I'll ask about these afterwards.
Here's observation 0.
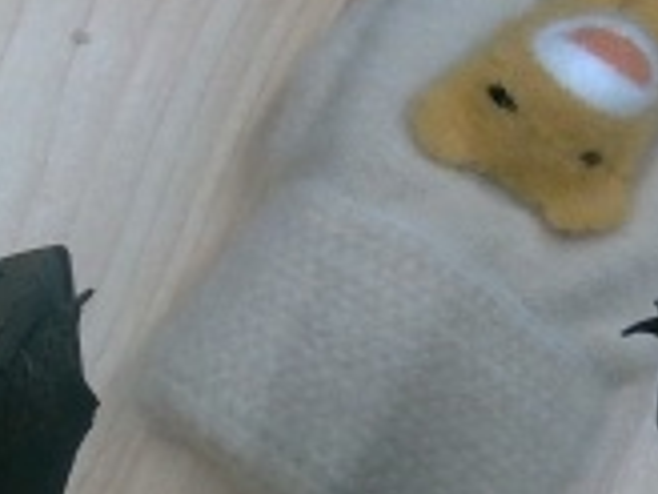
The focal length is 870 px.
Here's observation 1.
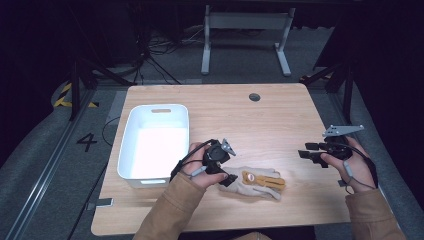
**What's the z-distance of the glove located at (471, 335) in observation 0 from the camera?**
151 mm.

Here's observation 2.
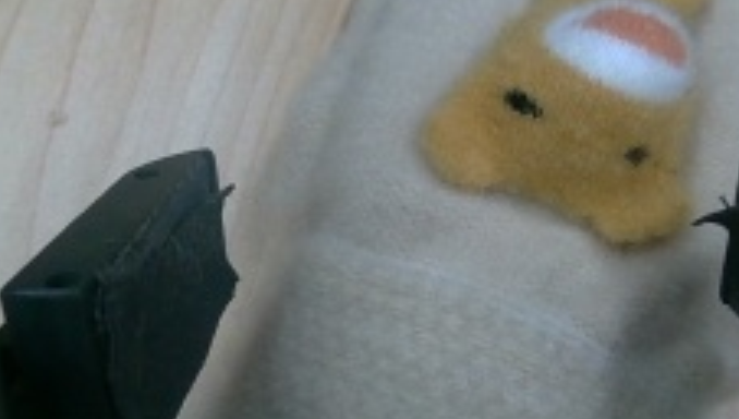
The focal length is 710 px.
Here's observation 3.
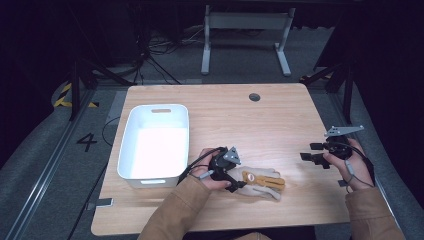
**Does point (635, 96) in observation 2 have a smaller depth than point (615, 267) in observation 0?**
Yes.

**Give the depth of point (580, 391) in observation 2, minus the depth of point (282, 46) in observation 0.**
-115 mm.

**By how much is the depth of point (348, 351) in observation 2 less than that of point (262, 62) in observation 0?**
111 mm.

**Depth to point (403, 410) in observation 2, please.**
94 mm.

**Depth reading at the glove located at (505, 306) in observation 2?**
98 mm.

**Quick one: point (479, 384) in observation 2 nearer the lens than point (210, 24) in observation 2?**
Yes.

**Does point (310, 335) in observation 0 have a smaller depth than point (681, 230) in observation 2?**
No.

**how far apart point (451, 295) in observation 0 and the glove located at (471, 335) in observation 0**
8 mm.

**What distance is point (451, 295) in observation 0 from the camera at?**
151 mm.

